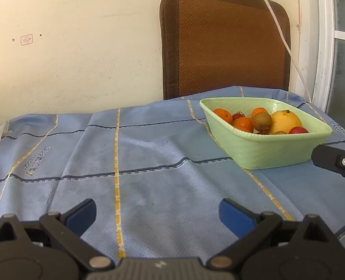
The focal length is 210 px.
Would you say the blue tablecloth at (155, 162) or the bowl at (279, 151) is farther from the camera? The blue tablecloth
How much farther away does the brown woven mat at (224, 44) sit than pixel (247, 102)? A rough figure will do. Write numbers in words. Nine centimetres
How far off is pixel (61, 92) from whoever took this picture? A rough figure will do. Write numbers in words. Forty-three centimetres
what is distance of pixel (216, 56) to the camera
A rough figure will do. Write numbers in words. Forty-six centimetres
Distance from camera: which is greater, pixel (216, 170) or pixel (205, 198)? Pixel (216, 170)
